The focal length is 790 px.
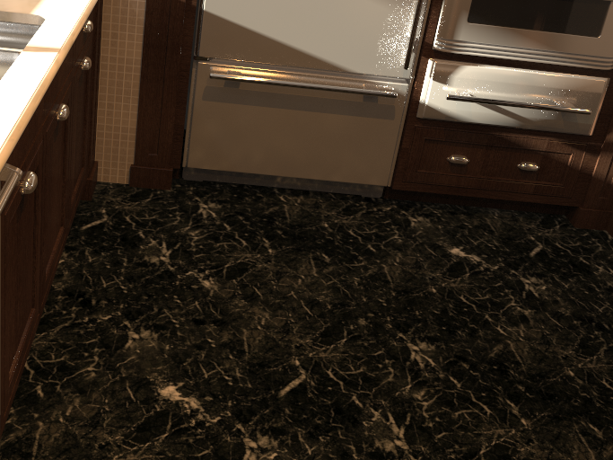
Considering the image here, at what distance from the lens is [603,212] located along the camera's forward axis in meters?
3.64

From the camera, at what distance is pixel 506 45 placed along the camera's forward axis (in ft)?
10.5

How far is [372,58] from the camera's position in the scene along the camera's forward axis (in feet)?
10.4

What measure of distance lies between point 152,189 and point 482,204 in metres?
1.50

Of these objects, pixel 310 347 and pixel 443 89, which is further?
pixel 443 89

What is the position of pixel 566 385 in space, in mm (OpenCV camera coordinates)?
(822, 486, 2656)

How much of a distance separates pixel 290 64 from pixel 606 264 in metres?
1.55

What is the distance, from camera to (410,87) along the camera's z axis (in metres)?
3.29

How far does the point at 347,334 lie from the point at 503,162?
1254 millimetres

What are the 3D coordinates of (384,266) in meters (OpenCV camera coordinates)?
(0.30, 0.14, 3.11)

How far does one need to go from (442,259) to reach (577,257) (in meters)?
0.62

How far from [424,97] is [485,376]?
121 centimetres

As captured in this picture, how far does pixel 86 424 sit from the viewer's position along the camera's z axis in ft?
7.06

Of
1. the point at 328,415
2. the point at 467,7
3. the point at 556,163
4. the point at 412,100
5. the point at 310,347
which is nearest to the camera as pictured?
the point at 328,415

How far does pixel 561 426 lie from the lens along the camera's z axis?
8.14 ft

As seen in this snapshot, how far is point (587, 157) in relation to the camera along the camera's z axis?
139 inches

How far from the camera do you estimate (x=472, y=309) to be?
295 cm

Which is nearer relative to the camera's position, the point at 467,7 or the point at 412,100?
the point at 467,7

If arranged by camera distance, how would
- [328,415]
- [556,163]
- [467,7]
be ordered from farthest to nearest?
[556,163] → [467,7] → [328,415]

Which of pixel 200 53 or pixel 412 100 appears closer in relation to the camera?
pixel 200 53

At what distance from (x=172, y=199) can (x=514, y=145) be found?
1477mm

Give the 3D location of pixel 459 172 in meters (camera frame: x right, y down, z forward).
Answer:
(0.67, -0.25, 3.50)

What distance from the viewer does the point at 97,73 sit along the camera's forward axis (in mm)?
3021
